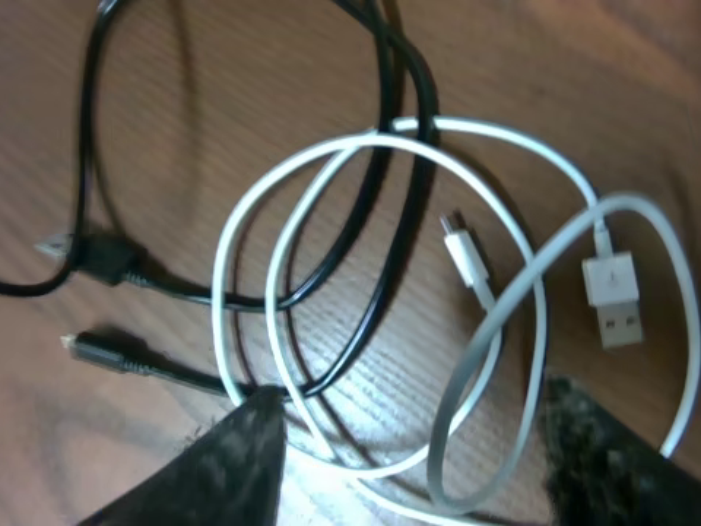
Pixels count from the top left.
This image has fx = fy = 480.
What's the minimum gripper opening that fits around the plug at (612, 287)? [cm]
Answer: 1.4 cm
Give me the range from the camera to the plug at (612, 287). [cm]
Answer: 14.0 cm
Please tell me how long the plug at (612, 287) is. [cm]
Answer: 2.7 cm
